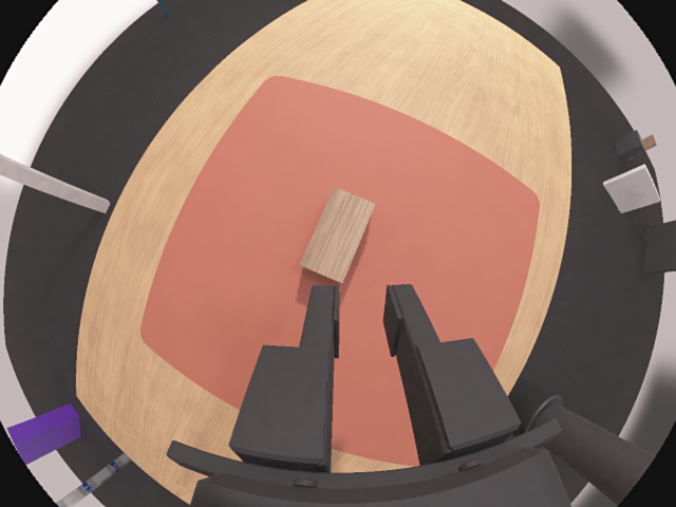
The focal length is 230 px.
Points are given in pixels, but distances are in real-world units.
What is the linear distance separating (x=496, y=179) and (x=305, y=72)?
287 mm

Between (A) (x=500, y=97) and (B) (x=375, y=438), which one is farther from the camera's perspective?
(A) (x=500, y=97)

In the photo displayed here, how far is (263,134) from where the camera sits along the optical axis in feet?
0.78

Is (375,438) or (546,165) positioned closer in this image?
(375,438)

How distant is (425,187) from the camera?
23.3 cm

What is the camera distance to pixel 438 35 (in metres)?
0.27

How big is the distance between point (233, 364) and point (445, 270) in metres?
0.24

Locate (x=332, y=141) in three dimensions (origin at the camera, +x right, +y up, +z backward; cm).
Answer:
(-0.6, 12.4, -23.8)

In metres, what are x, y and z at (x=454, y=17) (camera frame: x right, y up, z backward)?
(0.262, 0.530, -0.284)

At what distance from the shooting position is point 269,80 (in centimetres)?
24.9

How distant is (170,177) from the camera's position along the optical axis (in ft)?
0.77

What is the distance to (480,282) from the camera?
0.22 meters

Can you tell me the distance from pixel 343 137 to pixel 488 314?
25.5 cm

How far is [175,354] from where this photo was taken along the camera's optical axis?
0.21m

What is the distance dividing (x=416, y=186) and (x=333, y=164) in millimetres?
91

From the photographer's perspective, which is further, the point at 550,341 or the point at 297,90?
the point at 550,341

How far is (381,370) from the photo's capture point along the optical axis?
0.697 feet
